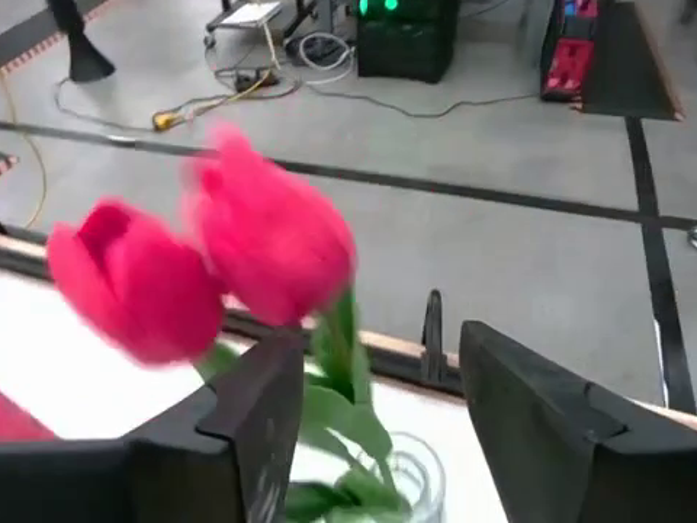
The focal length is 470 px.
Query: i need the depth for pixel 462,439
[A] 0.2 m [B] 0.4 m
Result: [B] 0.4 m
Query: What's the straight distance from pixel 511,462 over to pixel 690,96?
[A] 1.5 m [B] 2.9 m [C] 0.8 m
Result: [B] 2.9 m
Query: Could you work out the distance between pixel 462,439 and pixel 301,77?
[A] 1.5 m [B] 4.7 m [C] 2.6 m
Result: [C] 2.6 m
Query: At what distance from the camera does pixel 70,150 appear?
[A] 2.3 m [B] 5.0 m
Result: [A] 2.3 m
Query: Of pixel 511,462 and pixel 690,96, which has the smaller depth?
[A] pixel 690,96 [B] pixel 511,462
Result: [B] pixel 511,462
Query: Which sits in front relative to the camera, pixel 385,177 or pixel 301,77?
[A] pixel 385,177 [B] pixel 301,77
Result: [A] pixel 385,177
